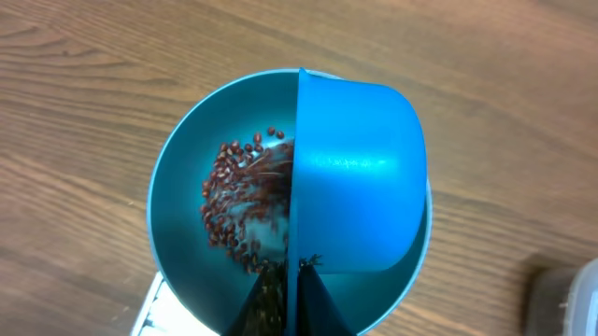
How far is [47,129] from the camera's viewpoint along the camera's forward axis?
272mm

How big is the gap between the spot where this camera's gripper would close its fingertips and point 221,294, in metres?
0.120

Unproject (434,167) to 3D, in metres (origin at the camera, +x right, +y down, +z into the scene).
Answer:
(0.135, 0.001, 0.296)

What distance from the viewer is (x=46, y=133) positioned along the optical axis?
27.2 centimetres

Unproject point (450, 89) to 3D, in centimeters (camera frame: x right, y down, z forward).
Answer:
(16.1, -8.1, 31.5)

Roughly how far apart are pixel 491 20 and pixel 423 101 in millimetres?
134

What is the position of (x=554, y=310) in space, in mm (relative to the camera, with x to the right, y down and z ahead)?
(203, 114, 238)

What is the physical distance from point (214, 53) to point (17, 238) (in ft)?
0.773

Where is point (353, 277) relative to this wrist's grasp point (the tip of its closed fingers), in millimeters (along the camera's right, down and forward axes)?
(39, 42, 114)

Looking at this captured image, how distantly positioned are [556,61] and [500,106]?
0.306 feet

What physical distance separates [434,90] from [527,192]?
5.40 inches

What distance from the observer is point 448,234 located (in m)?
0.284

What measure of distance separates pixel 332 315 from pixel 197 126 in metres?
0.160

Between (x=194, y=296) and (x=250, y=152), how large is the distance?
0.348ft

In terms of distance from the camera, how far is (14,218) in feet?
0.838

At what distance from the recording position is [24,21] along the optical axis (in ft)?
0.954

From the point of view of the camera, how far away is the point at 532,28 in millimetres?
339

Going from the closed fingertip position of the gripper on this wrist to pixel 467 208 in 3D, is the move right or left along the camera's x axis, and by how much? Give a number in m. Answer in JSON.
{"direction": "right", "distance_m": 0.165}

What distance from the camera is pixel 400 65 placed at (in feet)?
1.035

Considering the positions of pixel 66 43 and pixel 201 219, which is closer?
pixel 201 219

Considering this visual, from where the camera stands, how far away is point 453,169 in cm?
29.8

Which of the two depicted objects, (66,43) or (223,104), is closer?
(223,104)

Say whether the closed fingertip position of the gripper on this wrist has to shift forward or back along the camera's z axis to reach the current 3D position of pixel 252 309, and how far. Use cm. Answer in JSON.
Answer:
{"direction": "back", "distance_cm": 3.2}

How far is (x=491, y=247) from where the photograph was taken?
28.5cm

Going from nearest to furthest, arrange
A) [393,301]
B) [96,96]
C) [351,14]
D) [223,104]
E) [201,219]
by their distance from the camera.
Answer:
[393,301] → [223,104] → [201,219] → [96,96] → [351,14]

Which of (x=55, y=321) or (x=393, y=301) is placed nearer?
(x=393, y=301)

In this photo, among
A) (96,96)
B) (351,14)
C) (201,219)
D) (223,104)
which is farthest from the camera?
(351,14)
